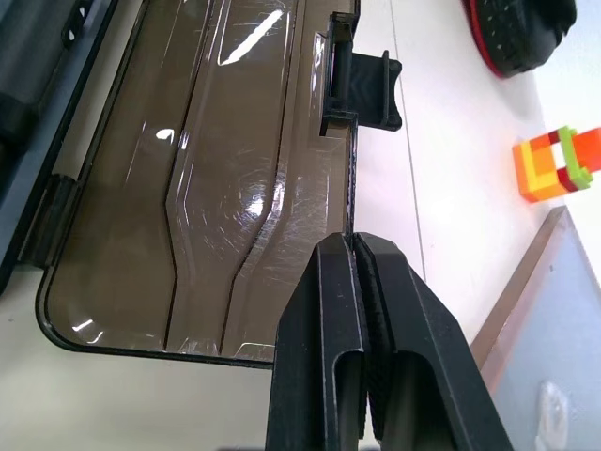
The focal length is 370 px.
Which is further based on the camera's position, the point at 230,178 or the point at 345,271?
the point at 230,178

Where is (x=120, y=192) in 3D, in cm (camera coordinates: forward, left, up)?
(12.2, 5.8, 1.1)

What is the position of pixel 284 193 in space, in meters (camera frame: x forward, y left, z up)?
(0.134, 0.004, 0.012)

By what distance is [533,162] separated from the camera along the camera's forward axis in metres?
0.376

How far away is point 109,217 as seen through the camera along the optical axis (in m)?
0.119

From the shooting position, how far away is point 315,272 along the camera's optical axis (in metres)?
0.075

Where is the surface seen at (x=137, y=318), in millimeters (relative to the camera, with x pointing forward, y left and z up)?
(110, 47, -28)

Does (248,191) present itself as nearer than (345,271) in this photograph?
No

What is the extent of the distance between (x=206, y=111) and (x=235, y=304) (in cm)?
7.2

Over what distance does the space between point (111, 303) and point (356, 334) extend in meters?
0.082

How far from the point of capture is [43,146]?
0.117 metres

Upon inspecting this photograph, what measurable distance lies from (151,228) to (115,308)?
27 millimetres

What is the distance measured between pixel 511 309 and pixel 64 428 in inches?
11.72

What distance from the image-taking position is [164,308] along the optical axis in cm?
11.2

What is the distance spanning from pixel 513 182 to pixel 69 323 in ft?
1.421

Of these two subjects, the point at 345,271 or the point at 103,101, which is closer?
the point at 345,271

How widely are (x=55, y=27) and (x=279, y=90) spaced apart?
8.2 cm

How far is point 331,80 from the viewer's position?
0.133 metres

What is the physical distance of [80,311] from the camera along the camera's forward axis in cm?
10.8

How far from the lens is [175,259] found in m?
0.117

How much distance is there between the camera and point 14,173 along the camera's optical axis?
110 mm
